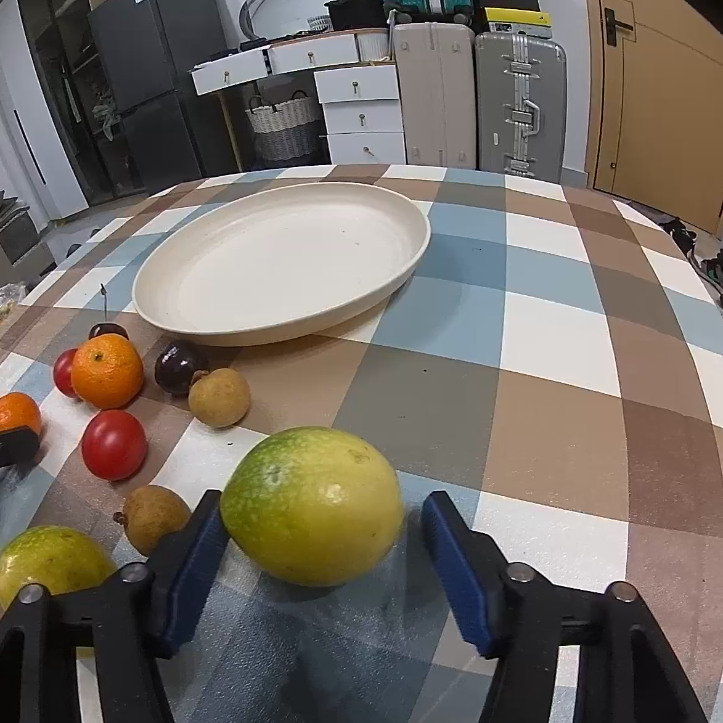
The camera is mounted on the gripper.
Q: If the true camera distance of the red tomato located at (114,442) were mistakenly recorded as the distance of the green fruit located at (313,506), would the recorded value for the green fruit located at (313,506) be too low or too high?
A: too high
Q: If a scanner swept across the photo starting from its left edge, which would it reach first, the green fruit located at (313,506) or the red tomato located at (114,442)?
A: the red tomato
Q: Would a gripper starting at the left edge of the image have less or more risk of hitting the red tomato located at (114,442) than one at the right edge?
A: more
